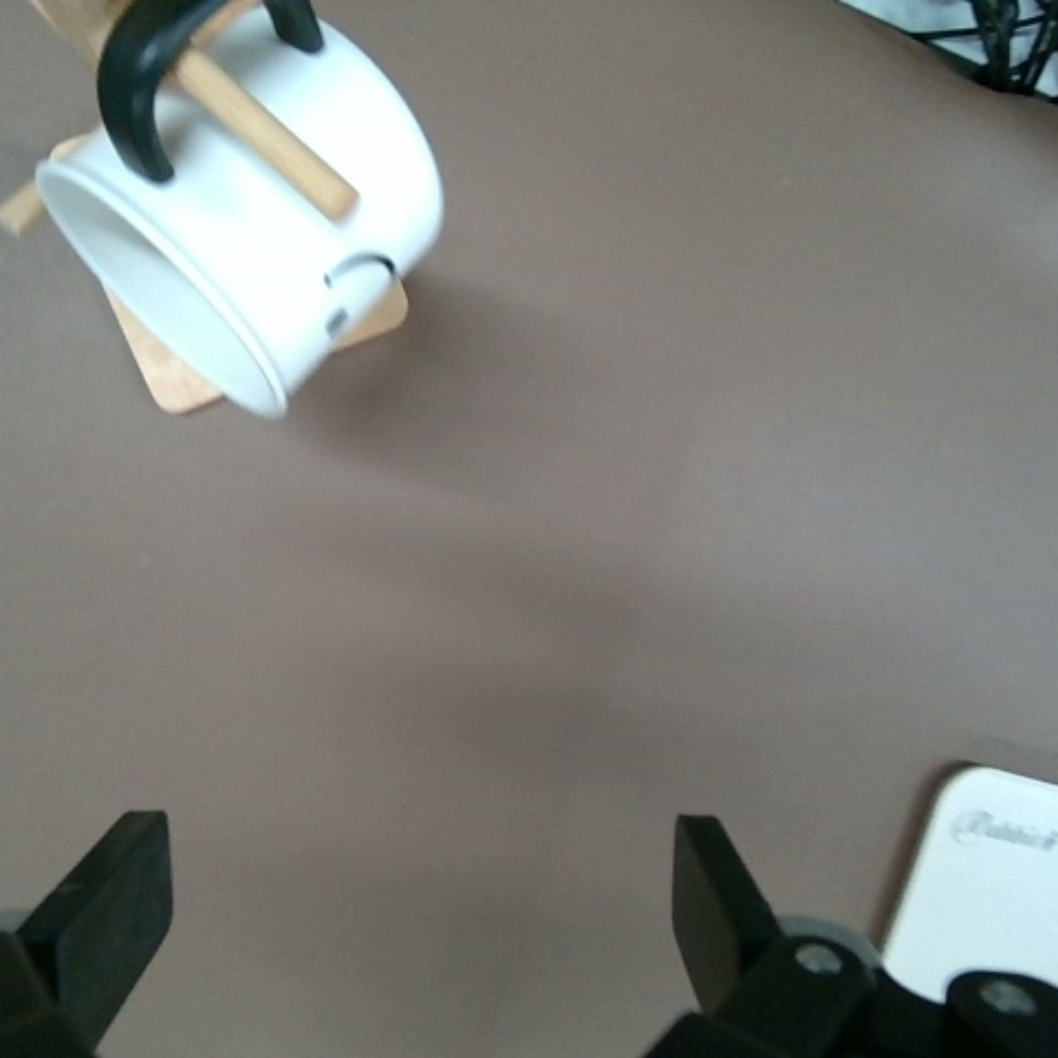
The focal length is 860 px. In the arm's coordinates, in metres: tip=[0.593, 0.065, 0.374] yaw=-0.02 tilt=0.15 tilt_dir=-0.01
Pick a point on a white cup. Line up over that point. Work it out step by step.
White cup: pixel (221, 258)
Where the gripper would land: (373, 586)
Error right in the picture ≈ -0.044 m
Error up in the picture ≈ 0.132 m
Picture right, in the arm's axes = (cos(yaw), sin(yaw)) = (cos(-0.02), sin(-0.02)) = (1.000, -0.020)
Picture up, in the arm's axes = (-sin(yaw), cos(yaw)) = (0.020, 1.000)
Move = error right * picture right + error up * picture up = -0.044 * (1.000, -0.020) + 0.132 * (0.020, 1.000) = (-0.041, 0.133) m
Goal = tip + move = (0.593, 0.065) + (-0.041, 0.133) = (0.552, 0.198) m
Length of the move = sqrt((-0.041)^2 + 0.133^2) = 0.139 m
Lined up before moving (within 0.02 m)? 0.139 >= 0.02, so no
